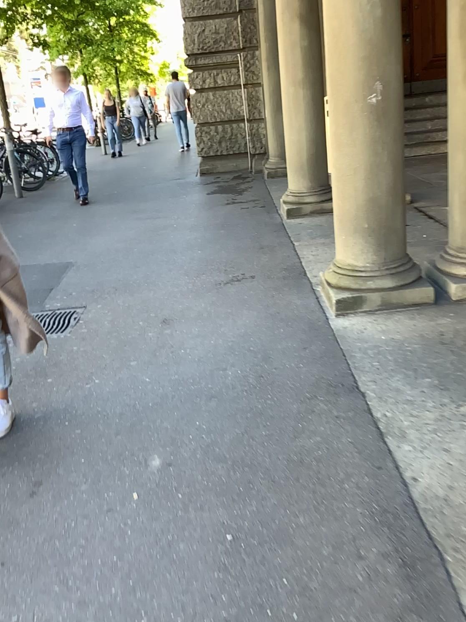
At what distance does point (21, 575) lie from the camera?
2.06m

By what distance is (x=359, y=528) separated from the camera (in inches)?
81.3

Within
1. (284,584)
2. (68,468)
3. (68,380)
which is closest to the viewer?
(284,584)

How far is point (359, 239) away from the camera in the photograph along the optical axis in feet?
12.5

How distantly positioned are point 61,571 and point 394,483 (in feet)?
3.56

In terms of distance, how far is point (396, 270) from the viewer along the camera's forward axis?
3875 millimetres

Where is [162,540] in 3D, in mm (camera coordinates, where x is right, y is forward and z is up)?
(-221, 2135, -718)

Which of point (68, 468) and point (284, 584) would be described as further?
point (68, 468)

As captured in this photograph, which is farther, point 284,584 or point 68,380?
point 68,380

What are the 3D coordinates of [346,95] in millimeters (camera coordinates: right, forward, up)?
(610, 3539, 1152)

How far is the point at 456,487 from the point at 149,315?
2.53m

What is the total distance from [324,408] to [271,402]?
248 millimetres

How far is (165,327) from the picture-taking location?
4060 mm

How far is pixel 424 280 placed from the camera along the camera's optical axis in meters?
3.83

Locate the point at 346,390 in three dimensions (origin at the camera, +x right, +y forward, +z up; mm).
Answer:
(500, 2948, -346)

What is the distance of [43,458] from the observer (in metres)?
2.70

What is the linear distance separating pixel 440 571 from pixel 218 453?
0.98 m

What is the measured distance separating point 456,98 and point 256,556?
9.23 feet

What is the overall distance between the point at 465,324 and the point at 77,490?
2108mm

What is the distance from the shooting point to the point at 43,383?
3.47m

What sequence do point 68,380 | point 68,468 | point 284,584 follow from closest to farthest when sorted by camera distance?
point 284,584, point 68,468, point 68,380

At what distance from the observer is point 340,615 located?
175 cm
